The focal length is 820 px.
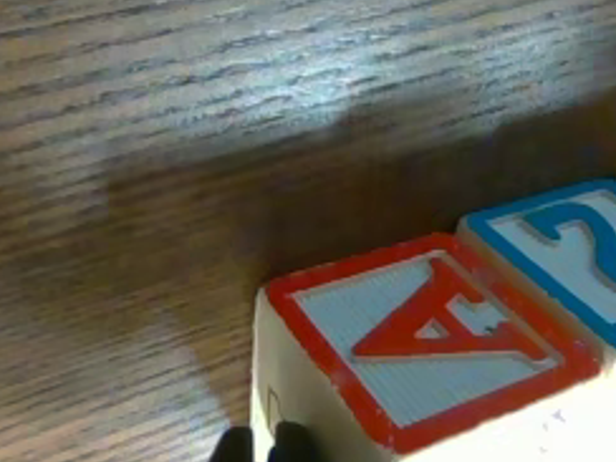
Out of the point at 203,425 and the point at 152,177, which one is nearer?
the point at 152,177

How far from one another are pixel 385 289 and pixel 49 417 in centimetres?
4.3

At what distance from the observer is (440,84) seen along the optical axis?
9.9 centimetres

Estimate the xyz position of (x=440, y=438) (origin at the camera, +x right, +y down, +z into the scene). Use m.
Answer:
(0.013, 0.020, 0.083)

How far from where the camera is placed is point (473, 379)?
89 millimetres

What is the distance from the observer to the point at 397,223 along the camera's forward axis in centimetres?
10.9

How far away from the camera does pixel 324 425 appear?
0.299 ft

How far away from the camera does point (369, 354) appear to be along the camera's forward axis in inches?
3.58

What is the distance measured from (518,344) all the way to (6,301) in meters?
0.056

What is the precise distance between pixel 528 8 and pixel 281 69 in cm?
3.4

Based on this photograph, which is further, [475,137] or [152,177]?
[475,137]

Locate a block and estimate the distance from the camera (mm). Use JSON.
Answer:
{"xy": [435, 337], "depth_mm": 93}

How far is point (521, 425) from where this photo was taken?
0.287 ft

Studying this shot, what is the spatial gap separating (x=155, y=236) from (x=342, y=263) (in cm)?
2.5

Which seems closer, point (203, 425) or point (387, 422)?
point (387, 422)

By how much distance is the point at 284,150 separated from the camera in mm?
93

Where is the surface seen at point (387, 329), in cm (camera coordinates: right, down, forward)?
(0.9, 1.1, 9.4)

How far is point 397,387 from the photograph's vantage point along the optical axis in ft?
0.286
